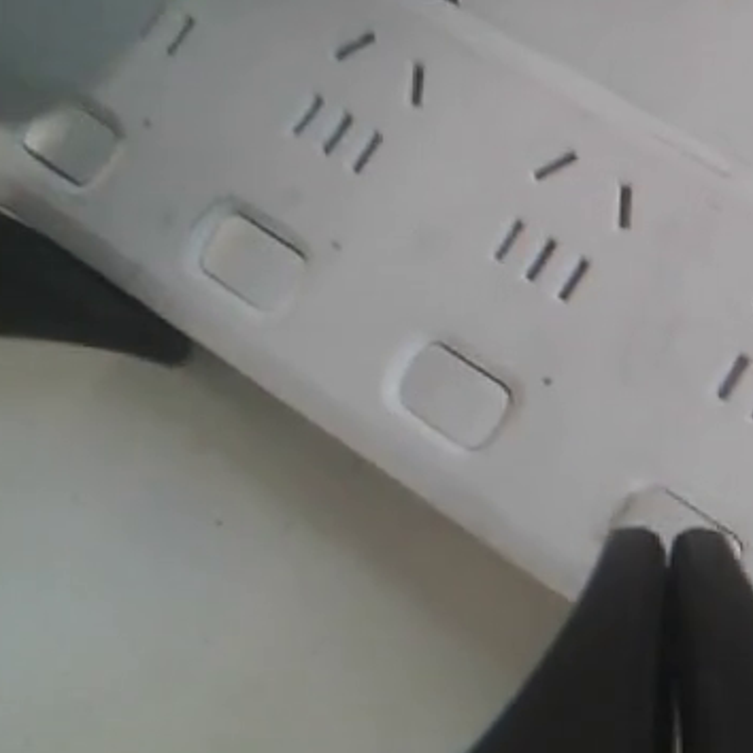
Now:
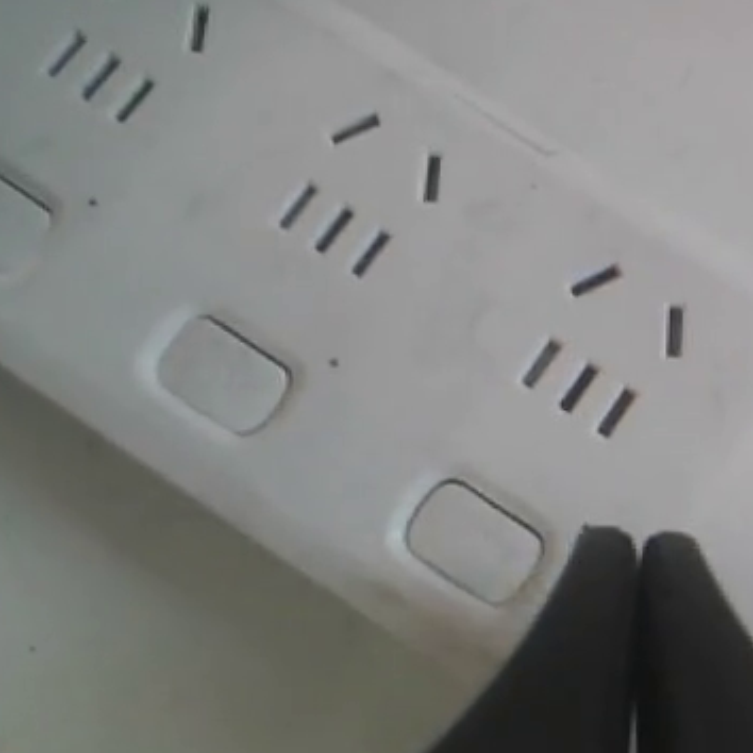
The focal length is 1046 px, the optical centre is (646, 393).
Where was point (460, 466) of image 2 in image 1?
[665, 477]
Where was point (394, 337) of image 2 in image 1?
[610, 353]
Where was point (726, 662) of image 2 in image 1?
on the gripper
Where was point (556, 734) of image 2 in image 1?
on the gripper
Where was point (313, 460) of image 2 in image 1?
[538, 464]
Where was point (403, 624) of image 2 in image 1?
hidden
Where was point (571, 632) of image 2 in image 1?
on the gripper
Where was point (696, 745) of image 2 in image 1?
on the gripper
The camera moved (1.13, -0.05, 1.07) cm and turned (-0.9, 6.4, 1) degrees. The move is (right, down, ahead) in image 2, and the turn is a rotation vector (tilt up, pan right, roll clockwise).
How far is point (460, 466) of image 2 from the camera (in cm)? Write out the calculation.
Same point in image 1: (665, 477)
Lens distortion: small
With the camera's turn undone = (665, 477) rotated by (0.9, -6.4, -1) degrees = (549, 461)
Parallax in x = 549 - 460 = 89 px
Pixels from centre = 549 - 646 = -97 px
Depth = (focal length * move right - pixels from centre * move ahead) / parallax = (1046 * 1.13 - (-97) * 1.07) / 89 = (1181.98 - (-103.79)) / 89 = 1285.77 / 89 = 14.4 cm
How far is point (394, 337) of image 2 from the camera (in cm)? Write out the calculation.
Same point in image 1: (610, 353)
Lens distortion: small
With the camera's turn undone = (610, 353) rotated by (0.9, -6.4, -1) degrees = (491, 338)
Parallax in x = 491 - 394 = 97 px
Pixels from centre = 491 - 646 = -155 px
Depth = (focal length * move right - pixels from centre * move ahead) / parallax = (1046 * 1.13 - (-155) * 1.07) / 97 = (1181.98 - (-165.85)) / 97 = 1347.83 / 97 = 13.9 cm
